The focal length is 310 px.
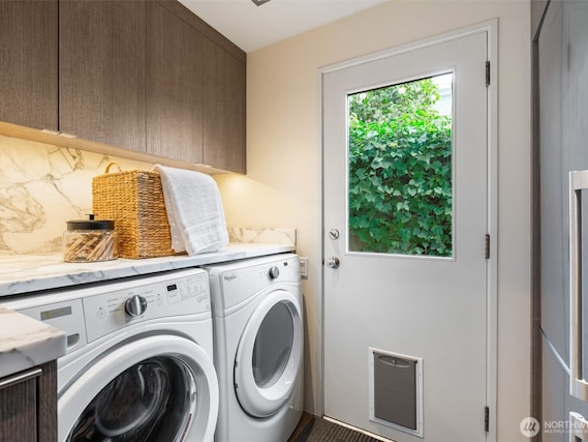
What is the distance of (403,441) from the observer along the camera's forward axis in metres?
1.62

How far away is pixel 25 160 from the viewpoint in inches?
52.3

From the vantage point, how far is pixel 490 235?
144 cm

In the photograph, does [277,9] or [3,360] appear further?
[277,9]

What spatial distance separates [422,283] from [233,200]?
1342mm

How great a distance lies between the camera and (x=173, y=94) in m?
1.59

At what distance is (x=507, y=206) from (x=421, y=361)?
0.85 m

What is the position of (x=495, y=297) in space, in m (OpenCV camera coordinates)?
(0.91, 0.34, 1.42)

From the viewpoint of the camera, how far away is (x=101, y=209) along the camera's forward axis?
129 cm

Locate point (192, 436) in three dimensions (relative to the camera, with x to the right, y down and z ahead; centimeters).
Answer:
(-35, 74, 106)

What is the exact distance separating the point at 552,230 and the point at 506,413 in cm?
89

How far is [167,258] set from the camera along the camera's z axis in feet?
3.83

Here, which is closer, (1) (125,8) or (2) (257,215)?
(1) (125,8)

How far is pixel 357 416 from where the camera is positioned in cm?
173

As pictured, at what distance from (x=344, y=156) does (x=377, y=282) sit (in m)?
0.72

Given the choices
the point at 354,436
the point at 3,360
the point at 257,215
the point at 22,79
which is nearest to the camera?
the point at 3,360

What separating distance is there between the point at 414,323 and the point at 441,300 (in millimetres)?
178

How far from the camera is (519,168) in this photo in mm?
1388

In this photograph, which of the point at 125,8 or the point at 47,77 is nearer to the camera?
the point at 47,77

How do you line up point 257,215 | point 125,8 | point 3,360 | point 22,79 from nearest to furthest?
1. point 3,360
2. point 22,79
3. point 125,8
4. point 257,215

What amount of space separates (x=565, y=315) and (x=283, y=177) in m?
1.47

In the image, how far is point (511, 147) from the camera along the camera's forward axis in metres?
1.40

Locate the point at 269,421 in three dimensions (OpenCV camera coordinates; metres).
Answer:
(-0.12, 0.94, 1.44)
